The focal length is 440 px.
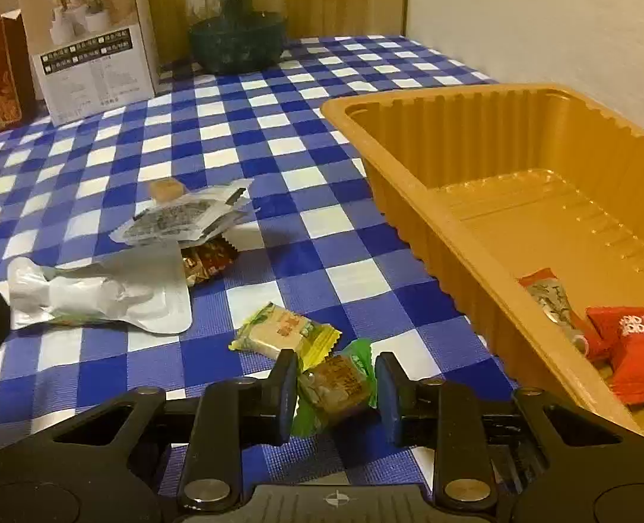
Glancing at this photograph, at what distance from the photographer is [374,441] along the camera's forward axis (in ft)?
0.55

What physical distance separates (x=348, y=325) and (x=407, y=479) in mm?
84

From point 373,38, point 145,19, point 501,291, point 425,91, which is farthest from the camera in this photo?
point 373,38

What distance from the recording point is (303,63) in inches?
21.22

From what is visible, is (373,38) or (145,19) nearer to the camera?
(145,19)

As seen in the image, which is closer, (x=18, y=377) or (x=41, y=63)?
(x=18, y=377)

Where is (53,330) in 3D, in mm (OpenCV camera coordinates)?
(-150, 39, 214)

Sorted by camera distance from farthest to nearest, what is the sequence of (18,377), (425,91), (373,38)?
(373,38) > (425,91) > (18,377)

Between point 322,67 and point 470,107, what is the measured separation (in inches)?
11.56

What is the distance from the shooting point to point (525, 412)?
78 millimetres

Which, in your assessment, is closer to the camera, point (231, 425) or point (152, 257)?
point (231, 425)

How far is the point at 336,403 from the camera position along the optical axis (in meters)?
0.14

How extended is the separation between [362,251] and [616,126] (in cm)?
21.1

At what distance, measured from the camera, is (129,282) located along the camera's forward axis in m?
0.22

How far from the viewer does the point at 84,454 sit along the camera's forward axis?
60 millimetres

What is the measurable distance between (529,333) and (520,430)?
5.4cm

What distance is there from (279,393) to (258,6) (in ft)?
1.65

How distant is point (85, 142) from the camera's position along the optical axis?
0.40 m

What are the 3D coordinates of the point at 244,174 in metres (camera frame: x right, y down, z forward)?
(-0.059, -0.066, 0.330)

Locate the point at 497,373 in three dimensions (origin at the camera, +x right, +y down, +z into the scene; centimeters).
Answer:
(8.0, 5.1, 18.7)

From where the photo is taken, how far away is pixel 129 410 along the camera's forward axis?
8.0cm

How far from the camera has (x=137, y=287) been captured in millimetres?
219
